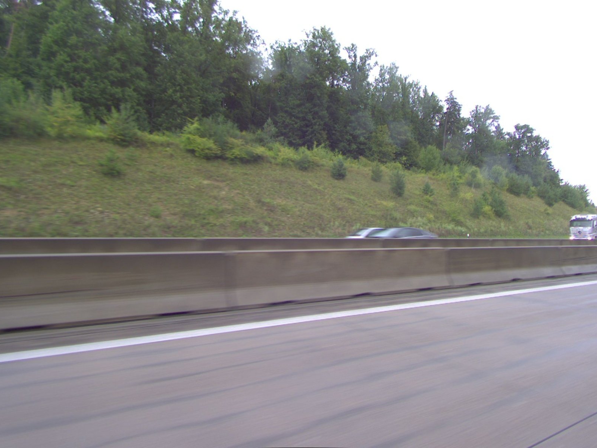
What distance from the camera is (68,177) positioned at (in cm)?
2914

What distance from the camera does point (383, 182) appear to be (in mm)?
51121

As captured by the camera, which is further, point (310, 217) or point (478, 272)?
point (310, 217)

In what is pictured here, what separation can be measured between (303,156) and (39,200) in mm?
27730

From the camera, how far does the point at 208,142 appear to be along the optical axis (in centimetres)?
3791

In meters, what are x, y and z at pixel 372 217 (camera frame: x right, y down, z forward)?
(8.23, -0.64, 40.37)

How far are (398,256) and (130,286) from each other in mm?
5903

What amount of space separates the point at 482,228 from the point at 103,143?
46.8 meters

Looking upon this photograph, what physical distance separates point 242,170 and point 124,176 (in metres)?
12.0

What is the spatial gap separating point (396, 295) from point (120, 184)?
28.6m

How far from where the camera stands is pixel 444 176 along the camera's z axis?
62.8m

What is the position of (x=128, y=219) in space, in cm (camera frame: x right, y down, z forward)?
(-1255, -33, 2747)

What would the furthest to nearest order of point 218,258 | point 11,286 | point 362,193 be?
point 362,193, point 218,258, point 11,286

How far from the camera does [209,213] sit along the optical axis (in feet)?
102

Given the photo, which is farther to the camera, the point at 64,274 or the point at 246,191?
the point at 246,191

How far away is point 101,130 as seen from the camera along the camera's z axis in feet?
118

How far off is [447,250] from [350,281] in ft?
11.0

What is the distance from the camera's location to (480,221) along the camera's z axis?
51.5m

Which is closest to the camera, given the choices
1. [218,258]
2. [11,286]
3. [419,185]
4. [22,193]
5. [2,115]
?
[11,286]

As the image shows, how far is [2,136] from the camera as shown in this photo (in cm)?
3070

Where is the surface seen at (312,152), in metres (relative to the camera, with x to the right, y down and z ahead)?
(1.92, -9.03, 48.27)

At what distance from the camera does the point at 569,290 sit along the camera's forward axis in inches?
375

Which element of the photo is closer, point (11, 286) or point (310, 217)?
point (11, 286)
